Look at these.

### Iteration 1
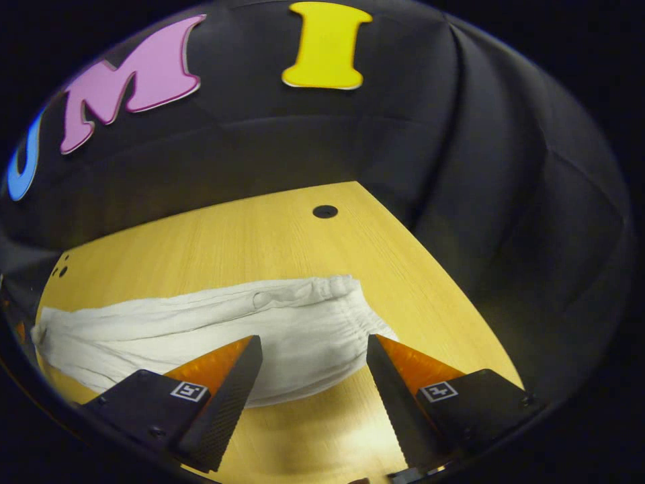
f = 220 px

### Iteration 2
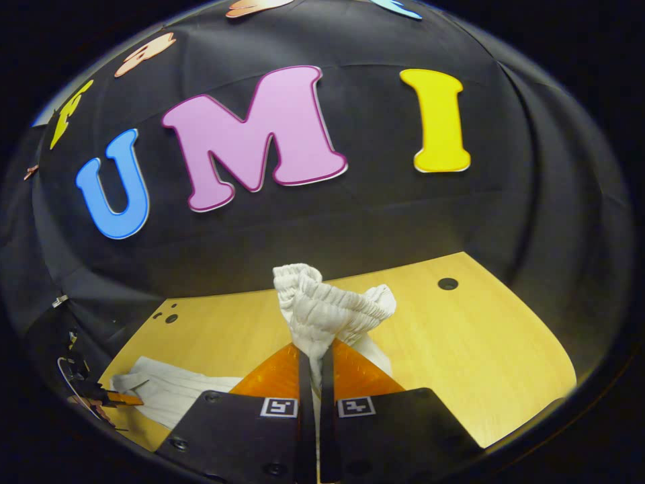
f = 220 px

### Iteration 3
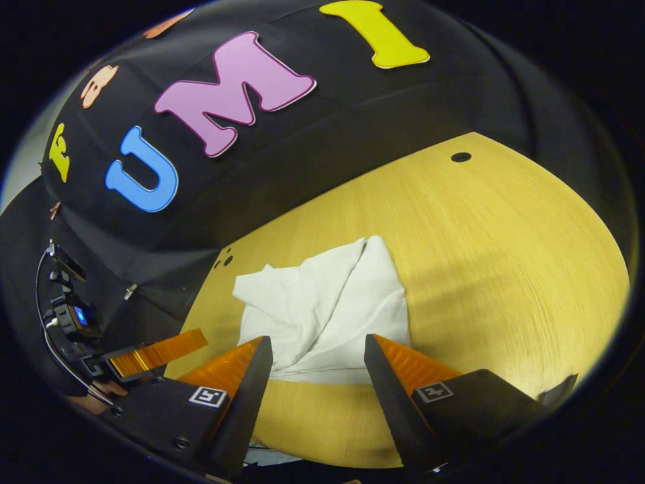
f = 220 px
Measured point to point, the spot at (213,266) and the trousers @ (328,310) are 0.740 meters apart.
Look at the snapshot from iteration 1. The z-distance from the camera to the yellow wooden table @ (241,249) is 0.345 meters.
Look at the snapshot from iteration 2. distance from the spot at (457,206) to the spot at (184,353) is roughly 0.839 meters
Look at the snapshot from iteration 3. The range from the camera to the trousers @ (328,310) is 0.304 meters.
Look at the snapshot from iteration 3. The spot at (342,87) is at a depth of 0.382 meters.
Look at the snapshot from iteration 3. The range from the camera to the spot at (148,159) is 0.455 meters.
